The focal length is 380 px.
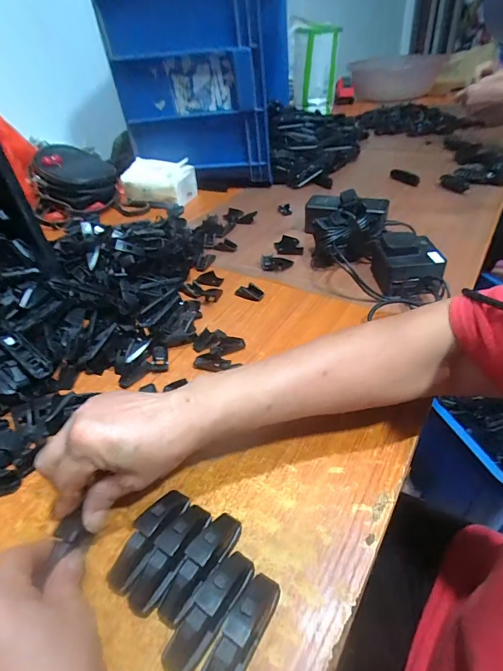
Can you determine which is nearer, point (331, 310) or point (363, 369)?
point (363, 369)

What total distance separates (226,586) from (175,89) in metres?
0.885

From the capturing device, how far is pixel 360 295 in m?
0.489

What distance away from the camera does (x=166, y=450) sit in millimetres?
268

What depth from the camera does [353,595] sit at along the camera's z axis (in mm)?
248

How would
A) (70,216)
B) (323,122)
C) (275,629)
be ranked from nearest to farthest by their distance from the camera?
1. (275,629)
2. (70,216)
3. (323,122)

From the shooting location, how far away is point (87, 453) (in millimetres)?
254

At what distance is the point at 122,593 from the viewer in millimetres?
262

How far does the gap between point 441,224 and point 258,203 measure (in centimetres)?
33.7

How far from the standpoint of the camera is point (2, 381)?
1.280 feet

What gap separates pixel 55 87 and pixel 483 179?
1.229m

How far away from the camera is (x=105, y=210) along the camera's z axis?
0.826m

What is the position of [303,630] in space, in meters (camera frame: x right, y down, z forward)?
(0.033, 0.187, 0.238)

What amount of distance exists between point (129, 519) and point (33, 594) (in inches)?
3.65

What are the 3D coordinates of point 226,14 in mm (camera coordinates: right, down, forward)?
(-47, -599, 701)

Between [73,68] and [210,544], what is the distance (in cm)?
132.1

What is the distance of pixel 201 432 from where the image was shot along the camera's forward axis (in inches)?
10.73

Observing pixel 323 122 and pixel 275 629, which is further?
pixel 323 122

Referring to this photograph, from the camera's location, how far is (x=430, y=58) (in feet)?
6.851

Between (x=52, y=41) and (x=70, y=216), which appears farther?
(x=52, y=41)

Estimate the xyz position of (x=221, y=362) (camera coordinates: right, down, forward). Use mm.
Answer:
(-34, 31, 422)

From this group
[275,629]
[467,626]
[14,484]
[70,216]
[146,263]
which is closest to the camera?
[275,629]

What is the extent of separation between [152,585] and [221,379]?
0.147 meters
